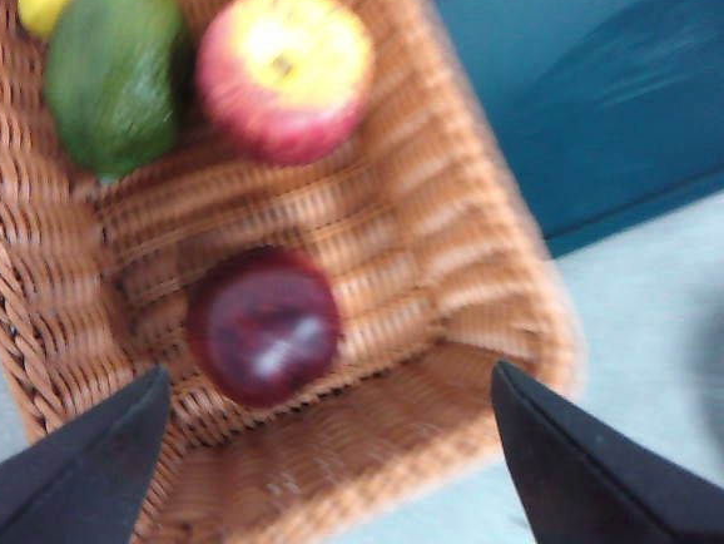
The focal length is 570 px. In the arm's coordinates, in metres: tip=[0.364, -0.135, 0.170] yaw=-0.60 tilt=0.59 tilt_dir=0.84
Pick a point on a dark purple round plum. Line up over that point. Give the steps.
Dark purple round plum: at (264, 325)
Where the gripper would land: (316, 379)
Error right in the image ~ -0.018 m
Error up in the image ~ 0.018 m
Image right, in the arm's axes = (cos(yaw), sin(yaw)) = (cos(-0.60), sin(-0.60)) = (0.825, -0.565)
Image up, in the arm's axes = (-sin(yaw), cos(yaw)) = (0.565, 0.825)
Move = error right * image right + error up * image up = -0.018 * (0.825, -0.565) + 0.018 * (0.565, 0.825) = (-0.005, 0.025) m
Goal = tip + move = (0.364, -0.135) + (-0.005, 0.025) = (0.359, -0.110) m
Length of the move = sqrt((-0.005)**2 + 0.025**2) = 0.025 m
Lined up before moving (within 0.02 m)? 0.025 >= 0.02, so no
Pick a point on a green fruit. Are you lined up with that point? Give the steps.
Green fruit: at (114, 74)
Where the gripper would land: (316, 379)
Error right in the image ~ -0.076 m
Error up in the image ~ 0.111 m
Image right, in the arm's axes = (cos(yaw), sin(yaw)) = (cos(-0.60), sin(-0.60)) = (0.825, -0.565)
Image up, in the arm's axes = (-sin(yaw), cos(yaw)) = (0.565, 0.825)
Move = error right * image right + error up * image up = -0.076 * (0.825, -0.565) + 0.111 * (0.565, 0.825) = (0.000, 0.135) m
Goal = tip + move = (0.364, -0.135) + (0.000, 0.135) = (0.364, 0.000) m
Length of the move = sqrt(0.000**2 + 0.135**2) = 0.135 m
Lined up (within 0.02 m)? 0.135 >= 0.02, so no
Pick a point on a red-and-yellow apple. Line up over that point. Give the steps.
Red-and-yellow apple: at (283, 67)
Where the gripper would land: (316, 379)
Error right in the image ~ -0.014 m
Error up in the image ~ 0.112 m
Image right, in the arm's axes = (cos(yaw), sin(yaw)) = (cos(-0.60), sin(-0.60)) = (0.825, -0.565)
Image up, in the arm's axes = (-sin(yaw), cos(yaw)) = (0.565, 0.825)
Move = error right * image right + error up * image up = -0.014 * (0.825, -0.565) + 0.112 * (0.565, 0.825) = (0.052, 0.100) m
Goal = tip + move = (0.364, -0.135) + (0.052, 0.100) = (0.416, -0.035) m
Length of the move = sqrt(0.052**2 + 0.100**2) = 0.113 m
Lined up before moving (within 0.02 m)? 0.113 >= 0.02, so no
